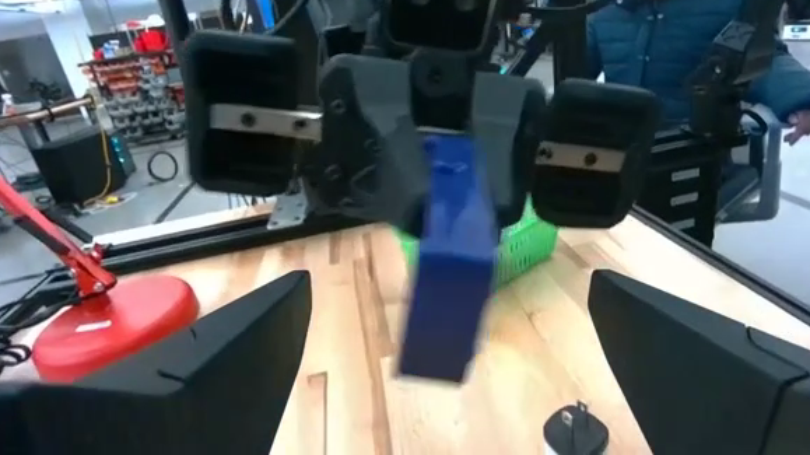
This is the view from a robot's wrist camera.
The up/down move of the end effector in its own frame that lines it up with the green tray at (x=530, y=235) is 4.8 inches down.
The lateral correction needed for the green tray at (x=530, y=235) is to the right.
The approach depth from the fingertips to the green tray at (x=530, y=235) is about 12.3 inches.
